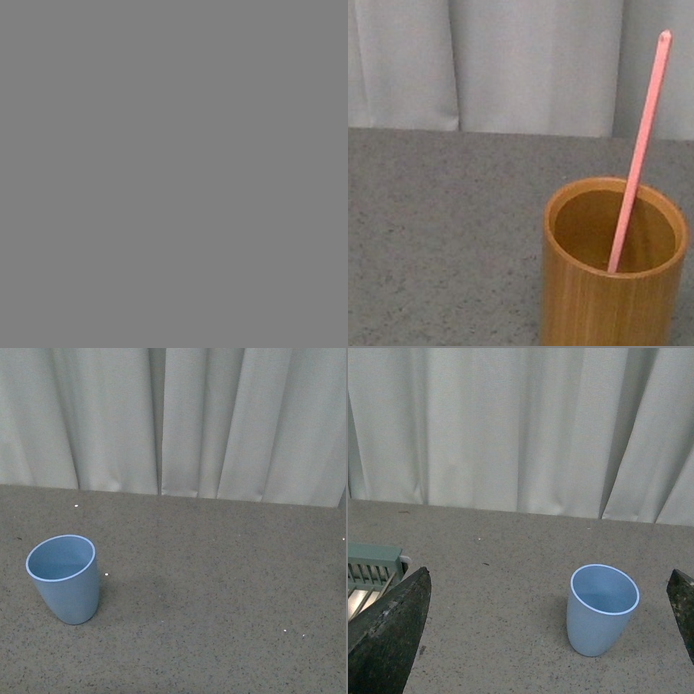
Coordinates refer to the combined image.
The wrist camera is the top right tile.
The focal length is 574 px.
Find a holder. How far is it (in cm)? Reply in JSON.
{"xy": [609, 342], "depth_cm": 32.1}
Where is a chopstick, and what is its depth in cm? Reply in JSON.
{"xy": [641, 142], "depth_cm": 34.2}
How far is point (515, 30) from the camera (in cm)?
58.4
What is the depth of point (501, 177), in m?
0.566
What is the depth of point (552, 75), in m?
0.590
